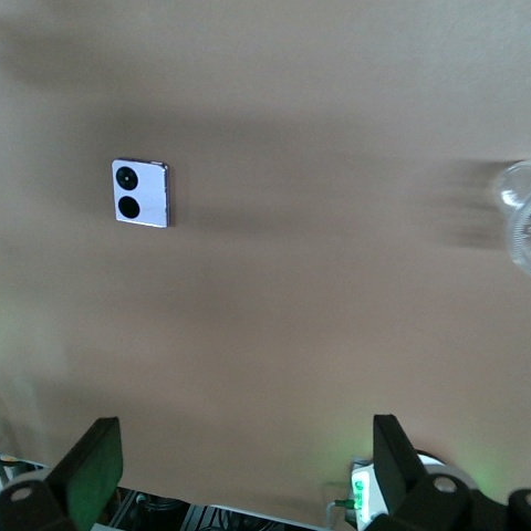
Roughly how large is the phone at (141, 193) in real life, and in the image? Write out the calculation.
Actual size ≈ 8.4 cm
Edge pixels: (141, 160), (141, 224)
Apparent size = 224 - 160 = 64 px
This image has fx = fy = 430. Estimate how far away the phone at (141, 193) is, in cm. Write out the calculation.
Depth = focal length * actual size / apparent size = 430 * 8.4 / 64 = 56.4 cm
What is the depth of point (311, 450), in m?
0.707
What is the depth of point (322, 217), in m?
0.537
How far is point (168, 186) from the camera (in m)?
0.560
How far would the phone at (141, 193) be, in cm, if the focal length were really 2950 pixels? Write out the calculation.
Depth = focal length * actual size / apparent size = 2950 * 8.4 / 64 = 387.2 cm
